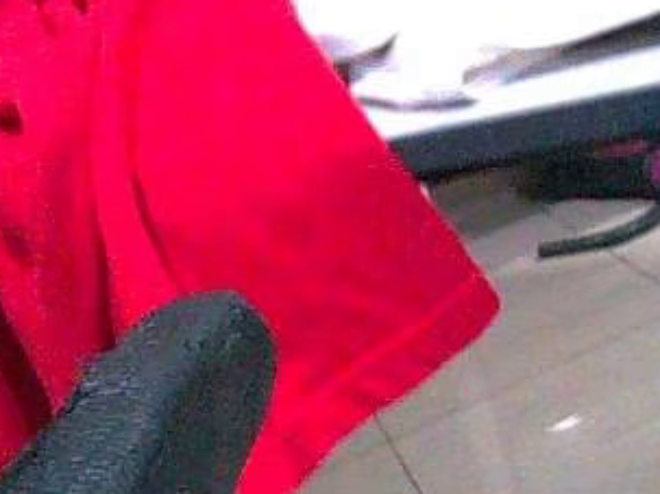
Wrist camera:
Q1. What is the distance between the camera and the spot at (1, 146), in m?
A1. Approx. 0.366 m.

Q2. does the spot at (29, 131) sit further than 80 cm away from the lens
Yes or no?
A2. No.

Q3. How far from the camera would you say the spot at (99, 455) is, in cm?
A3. Approx. 6.8 cm.

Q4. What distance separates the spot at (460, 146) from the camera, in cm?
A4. Approx. 32.7 cm.

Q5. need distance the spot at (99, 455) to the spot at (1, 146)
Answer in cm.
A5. Approx. 32.3 cm.

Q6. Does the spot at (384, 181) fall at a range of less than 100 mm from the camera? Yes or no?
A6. No.

